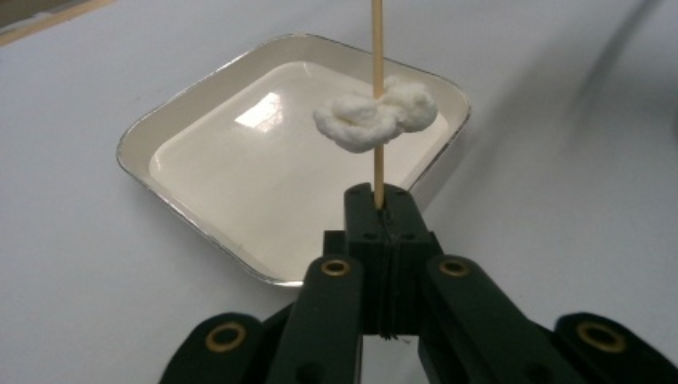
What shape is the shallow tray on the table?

Square with rounded corners

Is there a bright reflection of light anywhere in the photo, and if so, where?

Yes, inside the tray

Identify whichever of pixel 400,322 and the white tray seen at 199,112 lies farther from the camera. Use a full sentence.

Between the white tray seen at 199,112 and pixel 400,322, the one that lies farther from the camera is the white tray seen at 199,112.

What distance is pixel 58,92 from the camera at? Round it. Use a full sentence.

The estimated depth of pixel 58,92 from the camera is 25 cm.

How far away does pixel 39,120 sit from the point where this was shot? Round it. Tell me briefly.

Pixel 39,120 sits 23 cm from the camera.

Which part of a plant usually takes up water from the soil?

The roots

10 cm — is pixel 35,328 closer than that to the camera? Yes or no?

No

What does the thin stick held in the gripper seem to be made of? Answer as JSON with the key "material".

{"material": "wood"}

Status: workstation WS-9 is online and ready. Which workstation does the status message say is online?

The status message says workstation WS-9 is online.

